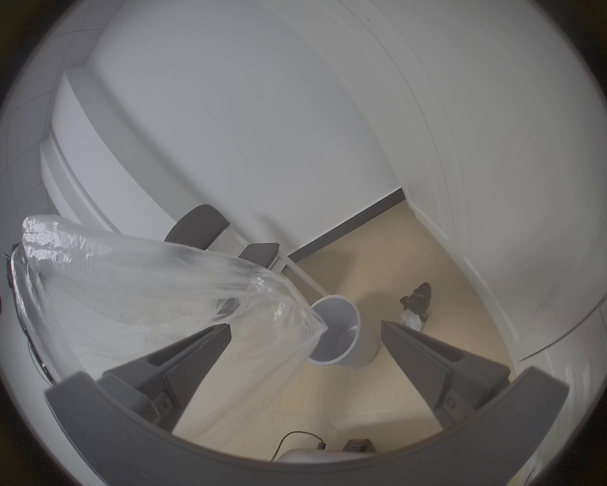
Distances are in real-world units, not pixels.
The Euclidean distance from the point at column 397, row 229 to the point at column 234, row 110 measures 110.7 centimeters.
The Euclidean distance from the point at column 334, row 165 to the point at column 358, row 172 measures 14.8 centimeters.
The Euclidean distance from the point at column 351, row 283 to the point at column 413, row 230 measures 43.4 centimeters.
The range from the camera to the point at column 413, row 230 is 75.9 centimeters.
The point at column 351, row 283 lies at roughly 81.9 centimeters from the camera.
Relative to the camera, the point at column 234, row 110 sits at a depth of 68.0 centimeters.
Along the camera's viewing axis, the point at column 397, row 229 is 84.0 centimeters out.
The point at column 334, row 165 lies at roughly 85.8 centimeters from the camera.
